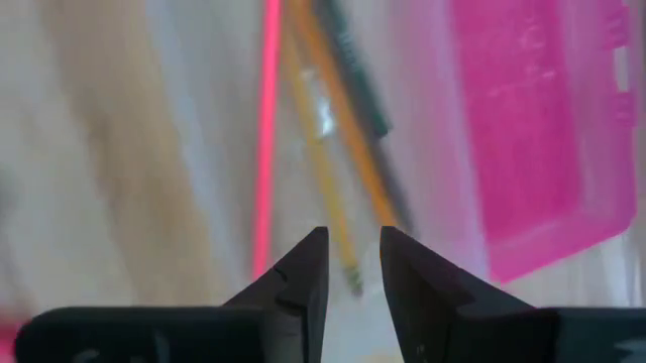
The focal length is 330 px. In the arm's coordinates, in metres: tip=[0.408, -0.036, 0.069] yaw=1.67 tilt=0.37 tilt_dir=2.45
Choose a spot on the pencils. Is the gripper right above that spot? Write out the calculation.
Pencils: at (324, 171)
Where the gripper would land: (304, 201)
Error right in the image ≈ 0.012 m
Error up in the image ≈ 0.017 m
Image right, in the arm's axes = (cos(yaw), sin(yaw)) = (cos(1.67), sin(1.67)) = (-0.099, 0.995)
Image up, in the arm's axes = (-sin(yaw), cos(yaw)) = (-0.995, -0.099)
Move = error right × image right + error up × image up = 0.012 × (-0.099, 0.995) + 0.017 × (-0.995, -0.099) = (-0.018, 0.010) m
Target = tip + move = (0.408, -0.036) + (-0.018, 0.010) = (0.390, -0.026) m
Length of the move = √((-0.018)² + 0.010²) = 0.021 m
Lined up (within 0.02 m)? 0.021 ≥ 0.02, so no
